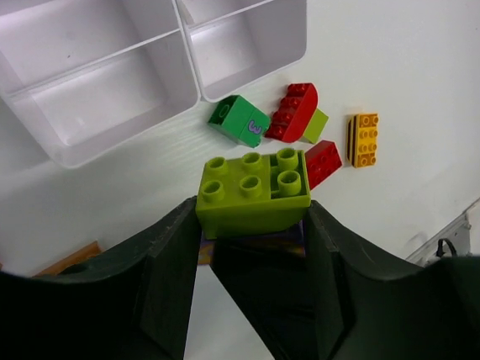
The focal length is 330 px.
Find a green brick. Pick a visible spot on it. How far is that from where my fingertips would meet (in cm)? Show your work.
Where the fingertips would meet: at (252, 204), depth ≈ 14.9 cm
Green brick: at (253, 194), depth ≈ 13.3 cm
Forward = object depth - fingertip depth = 13.3 - 14.9 = -1.6 cm
Right of the fingertips ≈ 0.1 cm
Down from the fingertips ≈ -0.6 cm
Total distance = √(forward² + right² + down²) = √((-1.6)² + 0.1² + (-0.6)²) = 1.7 cm
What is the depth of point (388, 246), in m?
0.473
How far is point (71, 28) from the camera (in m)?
0.231
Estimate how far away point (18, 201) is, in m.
0.235
